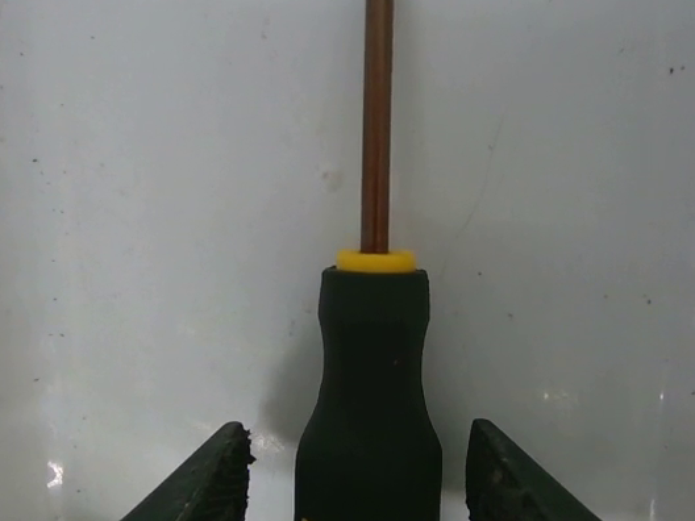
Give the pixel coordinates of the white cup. Not visible
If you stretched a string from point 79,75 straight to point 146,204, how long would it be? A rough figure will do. 1 inch
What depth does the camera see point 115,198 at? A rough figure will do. 4 inches
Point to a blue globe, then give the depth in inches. Blue globe not visible
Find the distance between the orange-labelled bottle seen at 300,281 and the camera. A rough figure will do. Orange-labelled bottle not visible
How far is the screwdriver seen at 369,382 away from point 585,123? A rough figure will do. 2 inches
